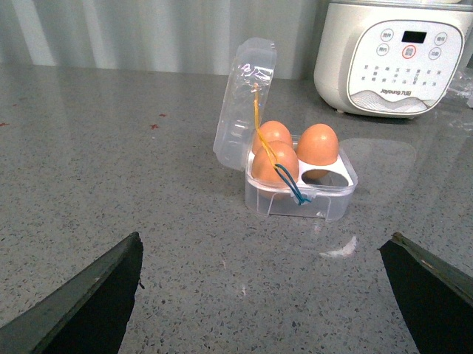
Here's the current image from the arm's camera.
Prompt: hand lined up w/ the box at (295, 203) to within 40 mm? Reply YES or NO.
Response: NO

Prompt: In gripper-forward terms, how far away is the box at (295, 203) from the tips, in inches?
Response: around 5.3 in

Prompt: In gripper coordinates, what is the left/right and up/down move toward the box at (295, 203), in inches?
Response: right by 1.7 in, down by 3.0 in

